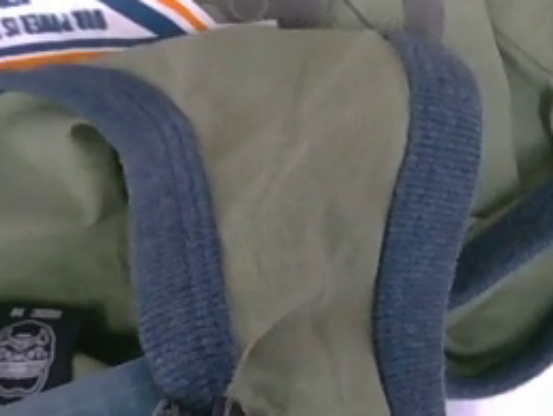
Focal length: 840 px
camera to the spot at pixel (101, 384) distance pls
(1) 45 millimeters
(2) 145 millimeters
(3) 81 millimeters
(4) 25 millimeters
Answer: 2
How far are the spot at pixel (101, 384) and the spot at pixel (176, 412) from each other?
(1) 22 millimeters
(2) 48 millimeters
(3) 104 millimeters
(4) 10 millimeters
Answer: 1
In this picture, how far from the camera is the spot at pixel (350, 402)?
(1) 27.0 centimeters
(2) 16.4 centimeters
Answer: 2
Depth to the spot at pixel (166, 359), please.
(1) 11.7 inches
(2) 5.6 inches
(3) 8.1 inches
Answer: 2
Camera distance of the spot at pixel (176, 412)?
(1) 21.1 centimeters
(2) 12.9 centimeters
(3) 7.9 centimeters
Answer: 2
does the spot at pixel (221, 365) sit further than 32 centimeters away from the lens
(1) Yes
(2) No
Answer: 2
